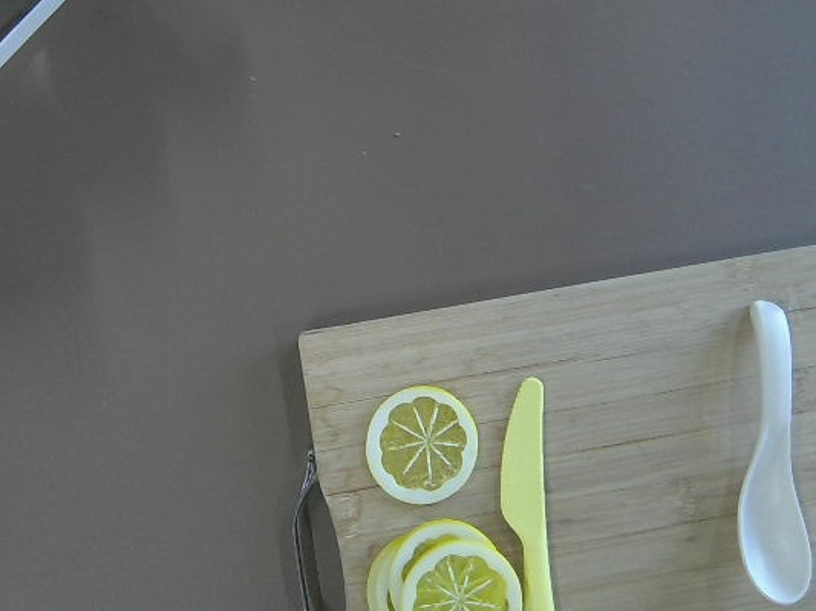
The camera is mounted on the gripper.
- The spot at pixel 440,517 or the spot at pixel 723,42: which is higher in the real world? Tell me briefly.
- It's the spot at pixel 440,517.
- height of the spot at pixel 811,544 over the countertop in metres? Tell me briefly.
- Its height is 0.017 m.
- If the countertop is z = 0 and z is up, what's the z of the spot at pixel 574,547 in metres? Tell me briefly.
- It's 0.019 m up.
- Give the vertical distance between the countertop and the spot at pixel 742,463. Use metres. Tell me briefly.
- Its height is 0.016 m.
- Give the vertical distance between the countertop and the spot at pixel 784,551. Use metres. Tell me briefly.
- Its height is 0.031 m.
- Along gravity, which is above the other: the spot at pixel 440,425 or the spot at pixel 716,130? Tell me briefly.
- It's the spot at pixel 440,425.
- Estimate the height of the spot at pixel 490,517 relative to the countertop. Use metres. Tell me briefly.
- It's 0.020 m up.
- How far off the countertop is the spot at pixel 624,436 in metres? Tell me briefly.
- Its height is 0.017 m.
